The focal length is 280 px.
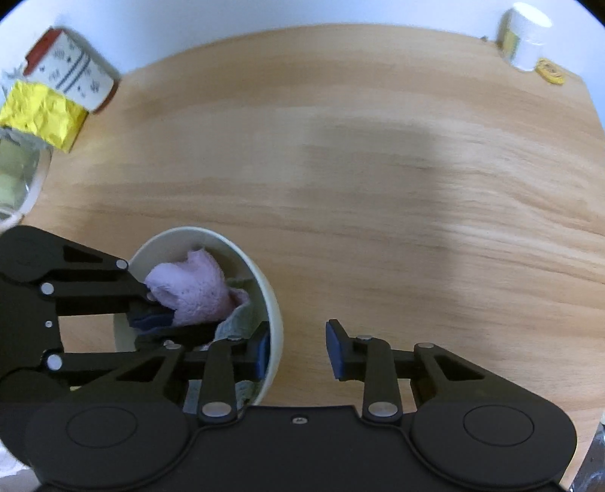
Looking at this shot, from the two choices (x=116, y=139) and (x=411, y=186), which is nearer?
(x=411, y=186)

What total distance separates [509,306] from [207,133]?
0.936 feet

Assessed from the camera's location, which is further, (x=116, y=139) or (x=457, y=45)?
(x=116, y=139)

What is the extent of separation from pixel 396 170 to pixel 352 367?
0.14m

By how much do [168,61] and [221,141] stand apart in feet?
0.71

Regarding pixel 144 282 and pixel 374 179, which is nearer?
pixel 144 282

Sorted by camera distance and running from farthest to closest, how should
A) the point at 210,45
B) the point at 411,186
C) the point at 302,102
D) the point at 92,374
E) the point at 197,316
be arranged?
the point at 210,45, the point at 302,102, the point at 411,186, the point at 197,316, the point at 92,374

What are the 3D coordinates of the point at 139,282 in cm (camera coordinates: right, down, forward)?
(-10.6, 1.4, 15.7)

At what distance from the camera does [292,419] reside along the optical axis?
0.176ft

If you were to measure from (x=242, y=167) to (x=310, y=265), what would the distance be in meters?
0.10

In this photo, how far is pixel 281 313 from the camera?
18.8cm

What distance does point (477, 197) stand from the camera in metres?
0.16

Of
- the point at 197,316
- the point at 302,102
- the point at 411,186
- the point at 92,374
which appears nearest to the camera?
the point at 92,374

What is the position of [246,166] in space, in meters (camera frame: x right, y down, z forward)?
(-0.048, -0.077, 0.215)

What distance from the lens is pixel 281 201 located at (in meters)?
0.20

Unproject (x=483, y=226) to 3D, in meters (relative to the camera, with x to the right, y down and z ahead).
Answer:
(0.120, -0.024, 0.159)

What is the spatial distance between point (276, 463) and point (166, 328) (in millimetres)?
136

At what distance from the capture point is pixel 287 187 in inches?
7.95

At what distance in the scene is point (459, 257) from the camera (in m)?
0.16

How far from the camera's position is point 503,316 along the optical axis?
5.78 inches

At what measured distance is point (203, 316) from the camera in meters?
0.16

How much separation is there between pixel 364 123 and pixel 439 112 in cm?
6.2

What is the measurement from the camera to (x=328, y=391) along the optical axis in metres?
0.17
